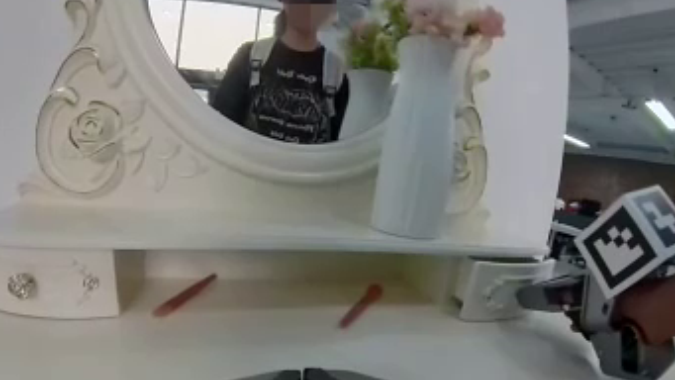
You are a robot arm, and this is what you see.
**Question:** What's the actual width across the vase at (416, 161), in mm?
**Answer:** about 81 millimetres

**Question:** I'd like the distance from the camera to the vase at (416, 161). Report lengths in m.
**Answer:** about 0.317 metres

